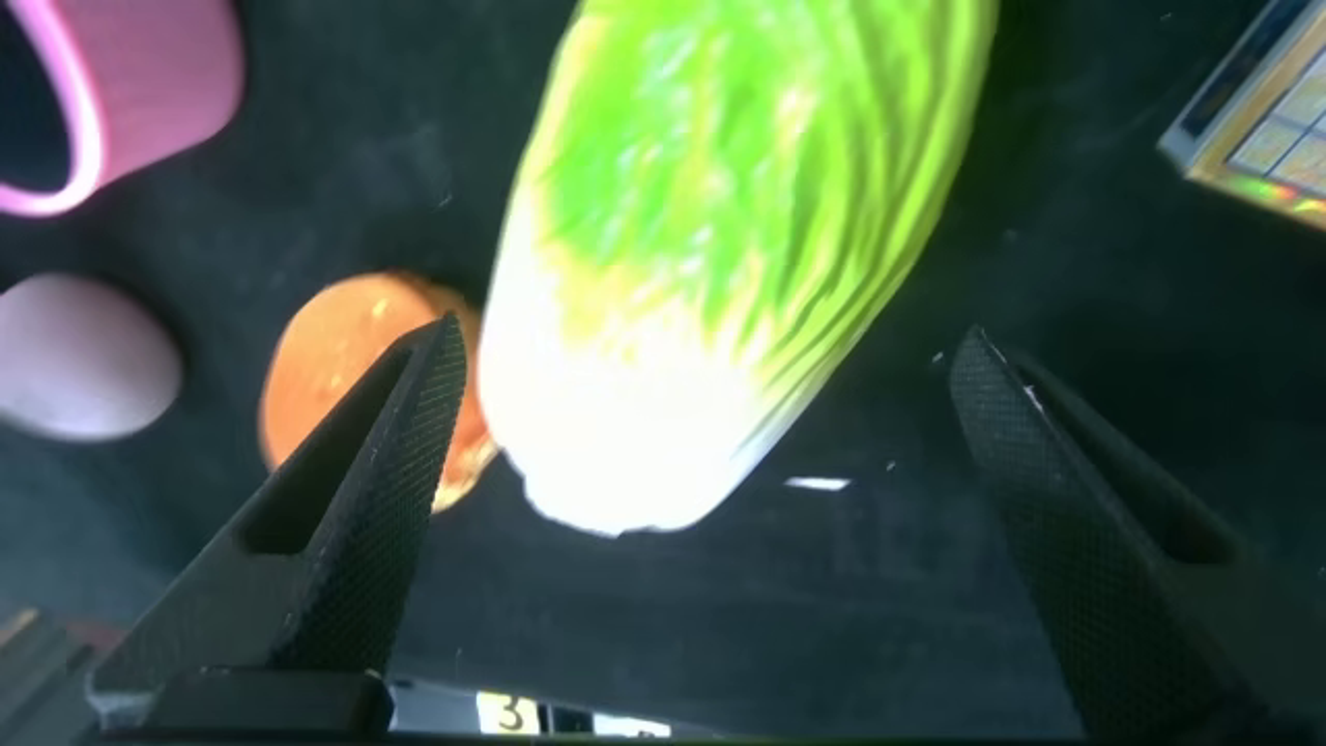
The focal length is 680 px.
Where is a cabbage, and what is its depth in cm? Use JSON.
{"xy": [742, 154], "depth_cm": 11.6}
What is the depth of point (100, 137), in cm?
16.5
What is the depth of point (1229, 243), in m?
0.154
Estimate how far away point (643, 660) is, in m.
0.336
